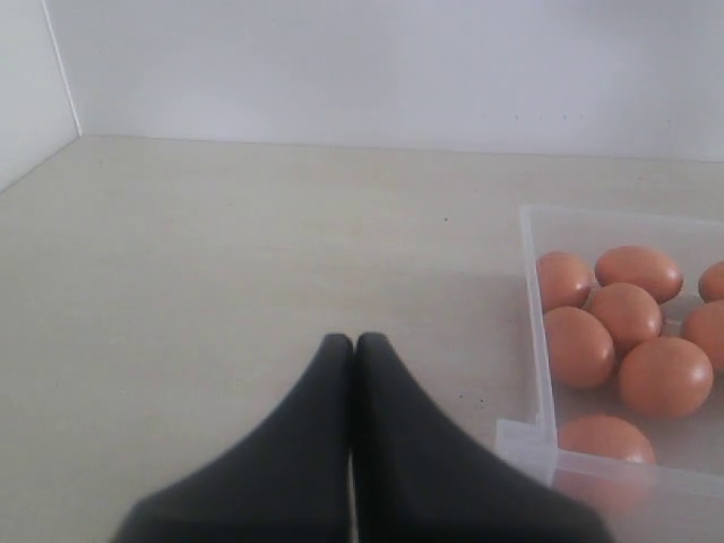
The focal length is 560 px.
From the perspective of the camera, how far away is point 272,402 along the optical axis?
13.87 inches

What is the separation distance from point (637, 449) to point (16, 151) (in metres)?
0.670

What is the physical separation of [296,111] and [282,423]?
63.2 cm

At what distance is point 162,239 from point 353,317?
21.4 cm

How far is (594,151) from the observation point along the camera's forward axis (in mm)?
652

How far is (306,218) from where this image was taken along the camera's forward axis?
549 mm

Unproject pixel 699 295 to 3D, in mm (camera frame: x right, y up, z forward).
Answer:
(239, -35, 396)

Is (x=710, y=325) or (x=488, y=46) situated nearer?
(x=710, y=325)

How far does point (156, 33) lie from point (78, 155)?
0.592ft

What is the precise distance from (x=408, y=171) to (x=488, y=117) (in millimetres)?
112

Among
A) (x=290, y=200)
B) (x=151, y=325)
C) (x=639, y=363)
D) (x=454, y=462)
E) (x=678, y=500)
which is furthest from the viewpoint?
(x=290, y=200)

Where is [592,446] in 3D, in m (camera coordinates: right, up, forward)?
(0.118, -0.101, 0.285)

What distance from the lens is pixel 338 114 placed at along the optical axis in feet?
2.207

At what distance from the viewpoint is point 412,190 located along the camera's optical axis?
1.960 feet

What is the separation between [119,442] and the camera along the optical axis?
328 mm

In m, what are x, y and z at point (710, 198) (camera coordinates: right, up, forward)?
(0.355, 0.048, 0.570)

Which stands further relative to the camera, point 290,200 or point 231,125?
point 231,125

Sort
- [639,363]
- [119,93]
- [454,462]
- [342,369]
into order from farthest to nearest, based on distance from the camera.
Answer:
1. [119,93]
2. [639,363]
3. [342,369]
4. [454,462]

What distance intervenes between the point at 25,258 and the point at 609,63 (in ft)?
1.977

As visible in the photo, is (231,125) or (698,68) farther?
(231,125)

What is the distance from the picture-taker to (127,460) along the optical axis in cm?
31.8

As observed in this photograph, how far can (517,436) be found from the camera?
238 millimetres

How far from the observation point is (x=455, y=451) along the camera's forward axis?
0.235ft
